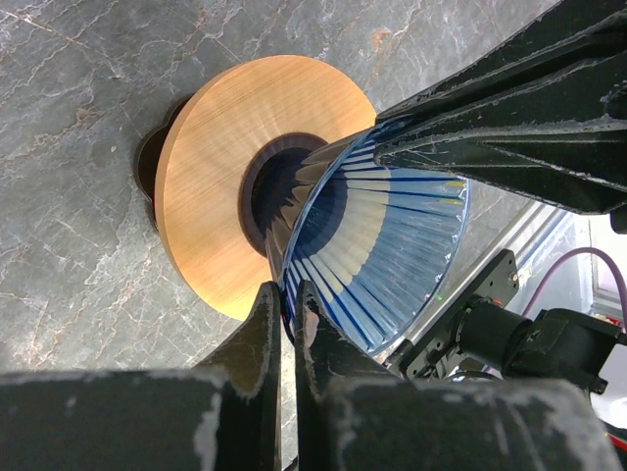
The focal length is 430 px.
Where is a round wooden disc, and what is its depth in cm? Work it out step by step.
Location: (278, 95)
Endpoints: (177, 269), (314, 60)
Span in pixels = √((314 − 177)² + (269 − 60)²) = 250 px
Physical span ≈ 10.4 cm
Distance = focal length × physical span ÷ span in pixels = 430 × 10.4 ÷ 250 = 17.9 cm
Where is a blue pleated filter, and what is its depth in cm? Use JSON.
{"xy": [376, 233], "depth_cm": 19.4}
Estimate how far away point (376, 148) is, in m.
0.151
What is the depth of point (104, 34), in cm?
21.5
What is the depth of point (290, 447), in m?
0.100
